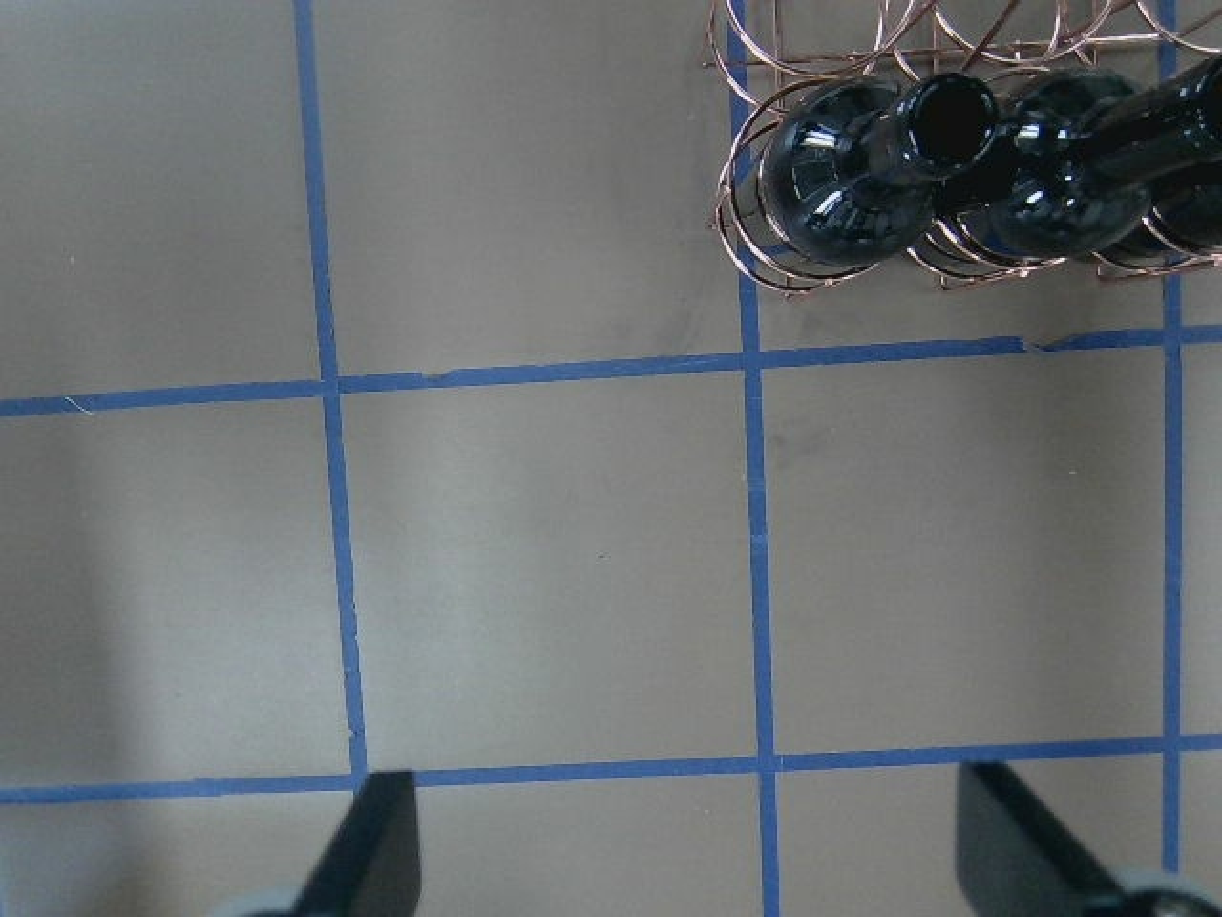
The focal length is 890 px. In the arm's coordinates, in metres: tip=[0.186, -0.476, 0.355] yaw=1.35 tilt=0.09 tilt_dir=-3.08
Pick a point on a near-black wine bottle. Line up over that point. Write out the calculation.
Near-black wine bottle: pixel (837, 191)
Spot straight below the gripper: (654, 542)
Error right in the image ~ 0.069 m
Error up in the image ~ 0.151 m
Image right, in the arm's axes = (cos(yaw), sin(yaw)) = (cos(1.35), sin(1.35)) = (0.219, 0.976)
Image up, in the arm's axes = (-sin(yaw), cos(yaw)) = (-0.976, 0.219)
Move = error right * image right + error up * image up = 0.069 * (0.219, 0.976) + 0.151 * (-0.976, 0.219) = (-0.132, 0.100) m
Target = tip + move = (0.186, -0.476) + (-0.132, 0.100) = (0.054, -0.376) m
Distance to move = sqrt((-0.132)**2 + 0.100**2) = 0.166 m
Lined up to begin with (within 0.02 m)? 0.166 >= 0.02, so no
